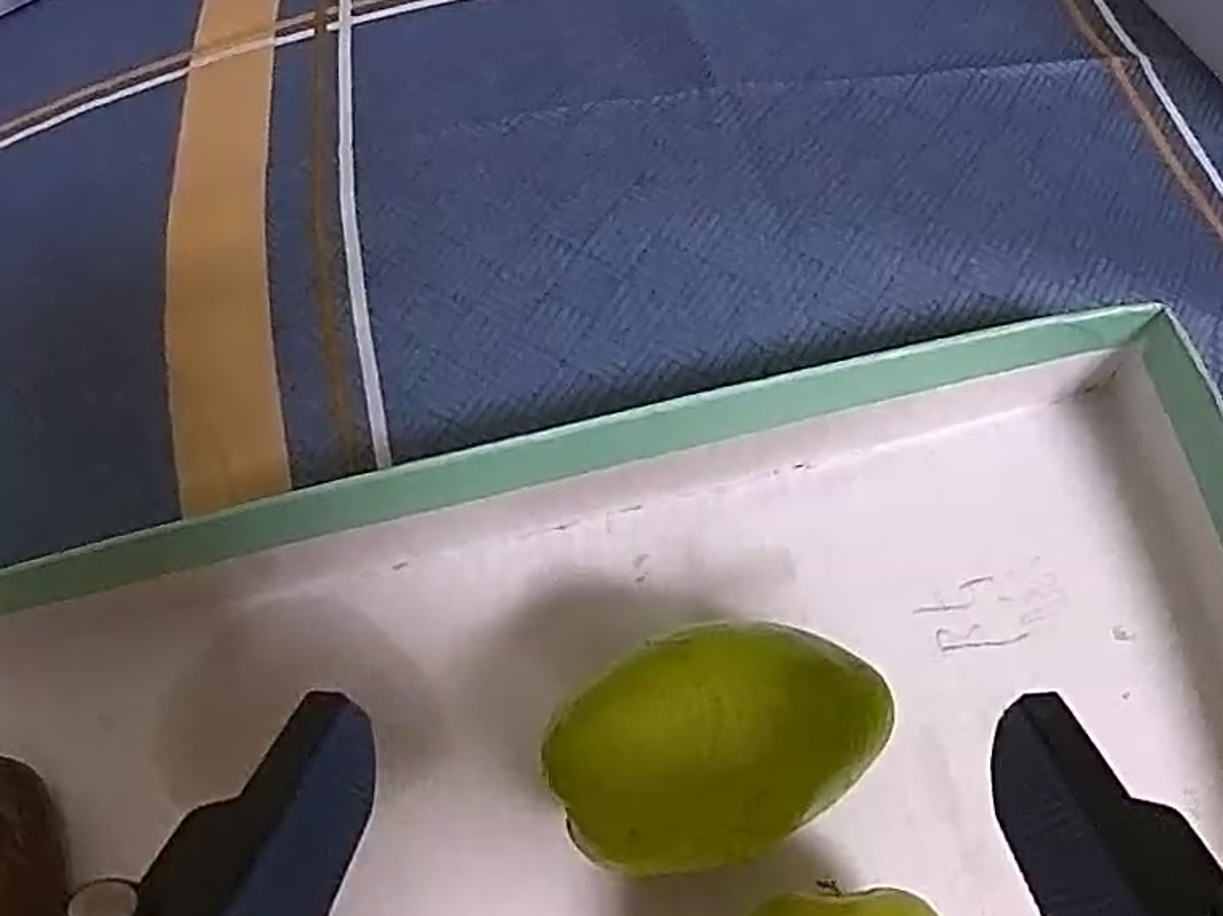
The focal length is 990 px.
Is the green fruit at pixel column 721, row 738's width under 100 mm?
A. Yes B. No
A.
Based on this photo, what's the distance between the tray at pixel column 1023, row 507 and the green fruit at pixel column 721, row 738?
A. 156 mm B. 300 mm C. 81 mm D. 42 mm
C.
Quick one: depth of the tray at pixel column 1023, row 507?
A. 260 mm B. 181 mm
B.
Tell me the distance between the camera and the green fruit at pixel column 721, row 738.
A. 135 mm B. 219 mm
A.
